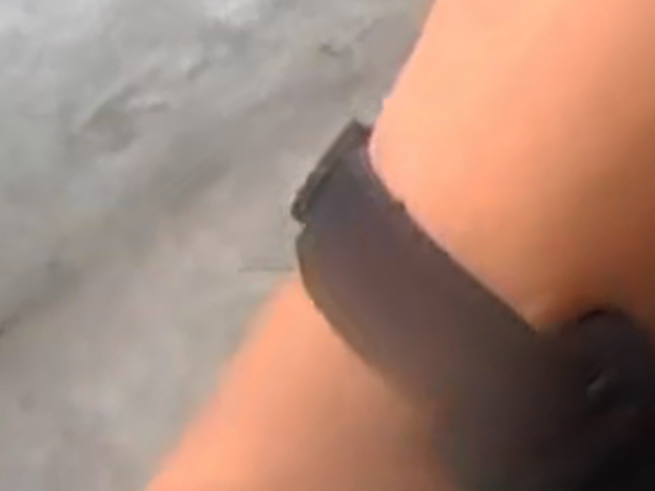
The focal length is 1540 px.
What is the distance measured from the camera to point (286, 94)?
107.3cm

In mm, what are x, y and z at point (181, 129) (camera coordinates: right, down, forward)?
(-98, -79, 1057)

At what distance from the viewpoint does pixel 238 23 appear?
1051mm

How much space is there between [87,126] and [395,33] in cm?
22.2

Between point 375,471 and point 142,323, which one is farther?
point 142,323

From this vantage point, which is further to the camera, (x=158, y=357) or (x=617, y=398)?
(x=158, y=357)

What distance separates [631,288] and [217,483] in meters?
0.069

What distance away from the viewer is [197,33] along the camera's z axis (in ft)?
3.438

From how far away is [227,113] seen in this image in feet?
3.484

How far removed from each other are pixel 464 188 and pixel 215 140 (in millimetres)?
850

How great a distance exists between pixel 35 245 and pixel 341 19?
0.258 meters

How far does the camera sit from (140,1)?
1058 mm

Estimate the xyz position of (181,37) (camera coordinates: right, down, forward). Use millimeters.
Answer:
(-97, -139, 1049)

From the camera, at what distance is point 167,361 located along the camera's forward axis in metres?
1.004

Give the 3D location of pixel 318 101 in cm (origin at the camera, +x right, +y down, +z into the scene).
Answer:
(-0.6, -10.0, 108.4)

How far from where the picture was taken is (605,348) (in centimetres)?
22.8

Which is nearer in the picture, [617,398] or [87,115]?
[617,398]

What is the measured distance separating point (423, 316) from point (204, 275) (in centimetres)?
80.0

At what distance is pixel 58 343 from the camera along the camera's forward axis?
1.003m

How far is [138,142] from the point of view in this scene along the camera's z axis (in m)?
1.053

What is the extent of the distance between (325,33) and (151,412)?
0.285m
